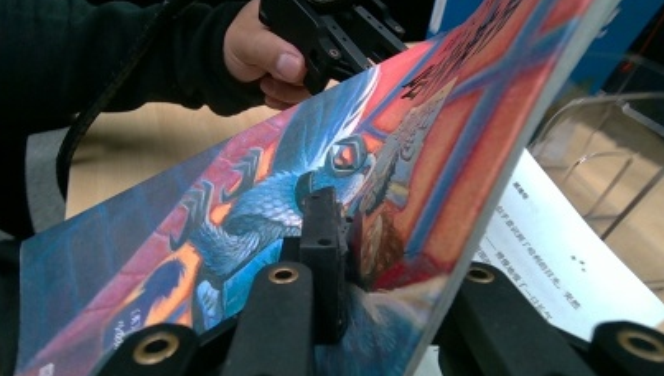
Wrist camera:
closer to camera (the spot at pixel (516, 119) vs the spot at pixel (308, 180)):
the spot at pixel (516, 119)
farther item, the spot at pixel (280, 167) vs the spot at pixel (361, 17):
the spot at pixel (361, 17)
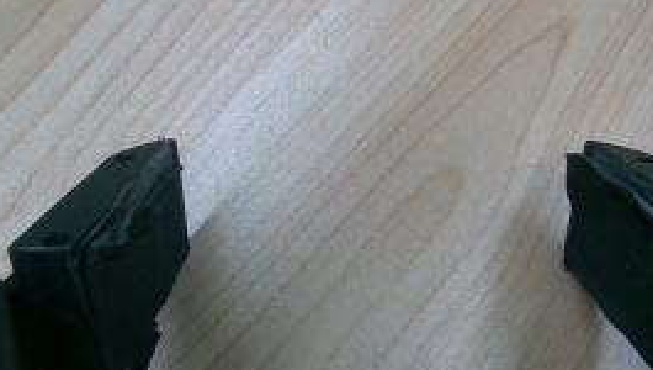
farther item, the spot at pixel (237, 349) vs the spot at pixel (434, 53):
the spot at pixel (434, 53)
